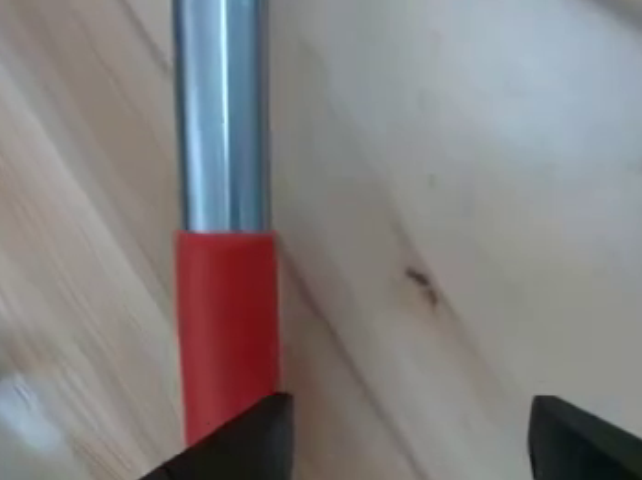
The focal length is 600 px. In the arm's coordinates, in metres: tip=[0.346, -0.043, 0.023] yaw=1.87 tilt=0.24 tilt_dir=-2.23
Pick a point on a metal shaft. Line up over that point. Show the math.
Metal shaft: at (219, 10)
Going straight down, the gripper lands at: (422, 372)
Error right in the image ~ -0.039 m
Error up in the image ~ 0.075 m
Image right, in the arm's axes = (cos(yaw), sin(yaw)) = (cos(1.87), sin(1.87)) = (-0.295, 0.956)
Image up, in the arm's axes = (-sin(yaw), cos(yaw)) = (-0.956, -0.295)
Move = error right * image right + error up * image up = -0.039 * (-0.295, 0.956) + 0.075 * (-0.956, -0.295) = (-0.060, -0.059) m
Goal = tip + move = (0.346, -0.043) + (-0.060, -0.059) = (0.286, -0.102) m
Length of the move = sqrt((-0.060)**2 + (-0.059)**2) = 0.084 m
Already lined up (within 0.02 m)? 0.084 >= 0.02, so no
